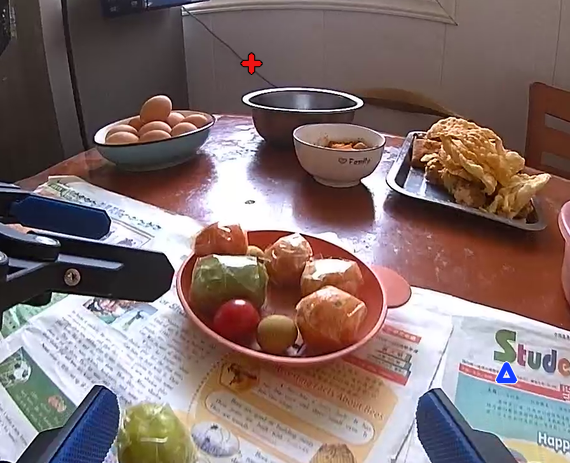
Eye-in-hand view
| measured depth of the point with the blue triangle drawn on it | 23 cm. |
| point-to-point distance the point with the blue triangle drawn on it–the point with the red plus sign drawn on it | 127 cm. |
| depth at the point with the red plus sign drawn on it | 127 cm. |
